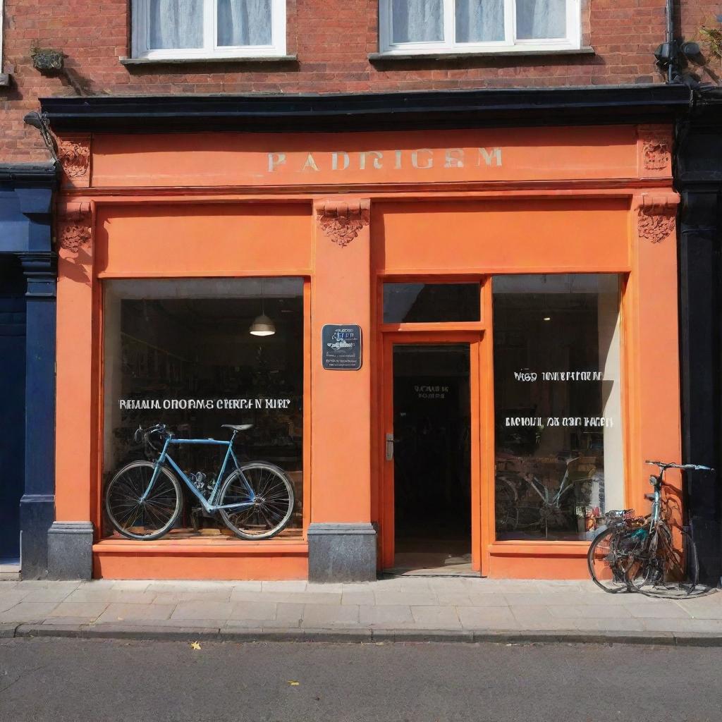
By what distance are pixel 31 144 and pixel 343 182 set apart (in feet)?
10.9

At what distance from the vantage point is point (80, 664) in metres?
5.37

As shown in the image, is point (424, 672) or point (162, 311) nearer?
point (424, 672)

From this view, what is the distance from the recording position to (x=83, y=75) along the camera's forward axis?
26.1 feet

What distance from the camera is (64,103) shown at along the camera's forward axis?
7.61 m

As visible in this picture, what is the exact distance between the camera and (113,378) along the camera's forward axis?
7969 millimetres

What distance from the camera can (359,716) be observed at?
4520 millimetres

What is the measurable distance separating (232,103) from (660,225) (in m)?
4.54

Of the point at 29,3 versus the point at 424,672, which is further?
the point at 29,3

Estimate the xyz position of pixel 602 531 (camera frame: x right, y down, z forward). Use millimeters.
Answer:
(2399, 1692, 7418)

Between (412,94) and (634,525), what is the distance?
15.7 ft

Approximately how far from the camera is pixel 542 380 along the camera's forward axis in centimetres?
785

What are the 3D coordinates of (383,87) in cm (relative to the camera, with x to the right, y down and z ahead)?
(24, -287, 784)

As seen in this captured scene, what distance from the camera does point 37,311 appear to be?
7789 millimetres

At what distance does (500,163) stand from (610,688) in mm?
5048

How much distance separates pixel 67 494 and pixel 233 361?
2159 millimetres

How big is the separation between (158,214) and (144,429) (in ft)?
7.52

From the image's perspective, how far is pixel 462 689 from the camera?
4.94m

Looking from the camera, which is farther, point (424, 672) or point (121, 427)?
point (121, 427)

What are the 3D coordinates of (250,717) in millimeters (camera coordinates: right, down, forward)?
(-662, 2139, 4480)

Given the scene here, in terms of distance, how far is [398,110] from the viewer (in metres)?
7.60
